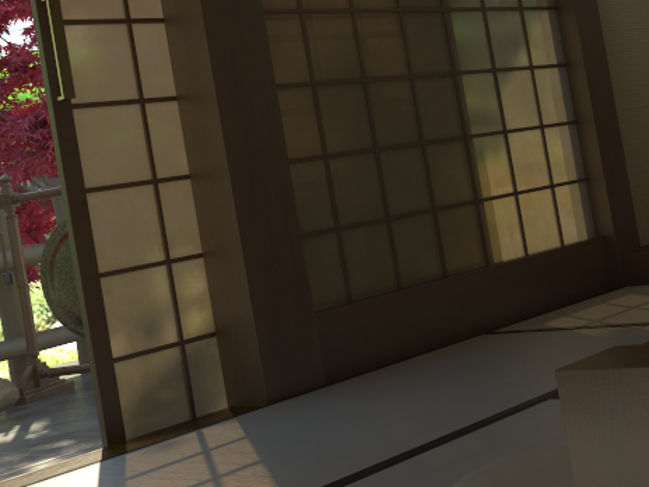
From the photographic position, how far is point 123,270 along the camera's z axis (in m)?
3.73

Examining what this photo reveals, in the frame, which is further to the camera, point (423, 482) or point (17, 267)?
point (17, 267)

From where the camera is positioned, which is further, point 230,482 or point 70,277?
point 70,277

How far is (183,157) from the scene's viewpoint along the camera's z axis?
3925 mm

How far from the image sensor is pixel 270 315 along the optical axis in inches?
151

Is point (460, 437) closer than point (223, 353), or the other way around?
point (460, 437)

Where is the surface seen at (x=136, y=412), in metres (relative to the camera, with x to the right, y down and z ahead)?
(-0.55, 0.49, 3.73)

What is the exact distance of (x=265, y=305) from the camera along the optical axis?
383cm

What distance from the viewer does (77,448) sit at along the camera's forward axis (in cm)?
431

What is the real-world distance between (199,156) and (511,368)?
3.78 feet

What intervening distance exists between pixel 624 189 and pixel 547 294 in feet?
2.35

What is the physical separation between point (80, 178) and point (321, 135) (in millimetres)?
902

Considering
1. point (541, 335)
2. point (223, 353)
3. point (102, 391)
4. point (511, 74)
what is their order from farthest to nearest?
point (511, 74) > point (541, 335) > point (223, 353) > point (102, 391)

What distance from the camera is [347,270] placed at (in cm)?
423

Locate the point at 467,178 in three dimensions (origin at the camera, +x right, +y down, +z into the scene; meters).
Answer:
(0.55, -0.25, 4.72)

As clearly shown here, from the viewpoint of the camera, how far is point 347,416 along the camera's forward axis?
3.35m

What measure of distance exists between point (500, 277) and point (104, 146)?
1710 millimetres

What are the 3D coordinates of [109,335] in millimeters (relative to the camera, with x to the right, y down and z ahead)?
(-622, 263, 3683)

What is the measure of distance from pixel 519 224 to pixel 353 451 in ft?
7.29

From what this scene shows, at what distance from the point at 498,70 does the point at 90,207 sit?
1.94m

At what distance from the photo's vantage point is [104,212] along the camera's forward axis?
3.70 m

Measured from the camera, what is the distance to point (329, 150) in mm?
4218

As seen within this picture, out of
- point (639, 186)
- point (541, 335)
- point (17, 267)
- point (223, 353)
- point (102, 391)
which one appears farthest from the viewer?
point (17, 267)
